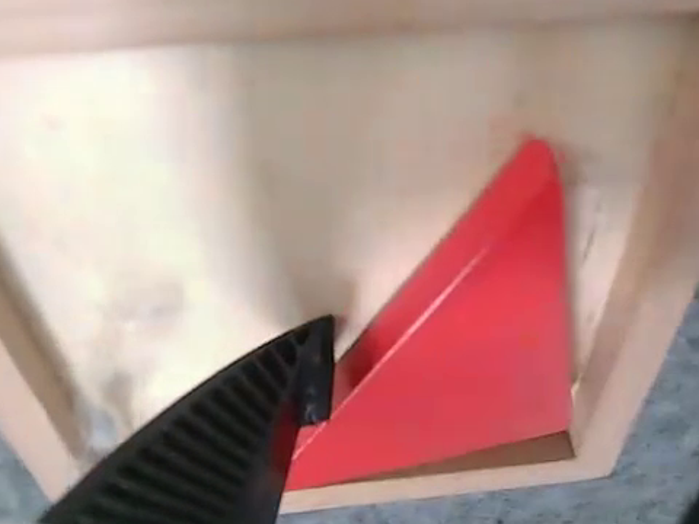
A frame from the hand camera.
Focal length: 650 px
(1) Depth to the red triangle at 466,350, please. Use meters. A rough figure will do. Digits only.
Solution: 0.12
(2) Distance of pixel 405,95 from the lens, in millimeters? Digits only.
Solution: 88
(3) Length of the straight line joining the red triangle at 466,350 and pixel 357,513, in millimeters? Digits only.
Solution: 78
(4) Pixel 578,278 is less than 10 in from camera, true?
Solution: yes
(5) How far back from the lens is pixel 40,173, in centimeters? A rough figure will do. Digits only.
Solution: 9
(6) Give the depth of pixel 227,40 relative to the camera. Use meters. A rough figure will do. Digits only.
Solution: 0.07
